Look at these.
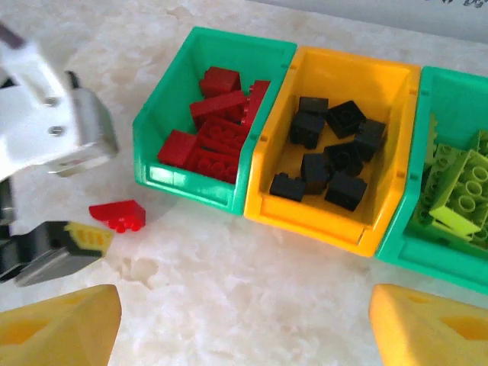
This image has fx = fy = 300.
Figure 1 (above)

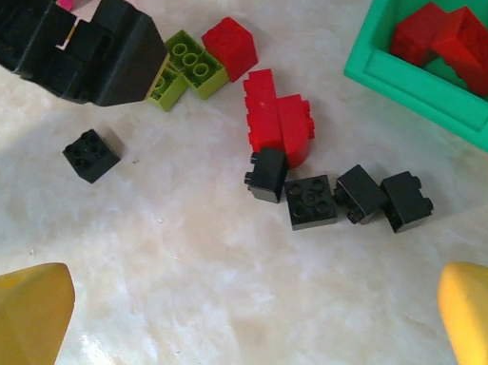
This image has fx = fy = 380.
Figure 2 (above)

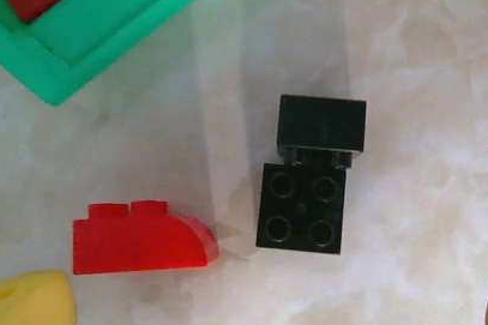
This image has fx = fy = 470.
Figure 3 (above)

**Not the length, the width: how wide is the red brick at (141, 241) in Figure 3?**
2.5 cm

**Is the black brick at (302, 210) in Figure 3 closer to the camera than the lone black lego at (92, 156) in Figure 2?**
yes

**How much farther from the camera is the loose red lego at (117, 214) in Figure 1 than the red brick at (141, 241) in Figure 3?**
13.1 cm

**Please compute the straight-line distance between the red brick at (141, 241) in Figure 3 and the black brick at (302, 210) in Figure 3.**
5.9 cm

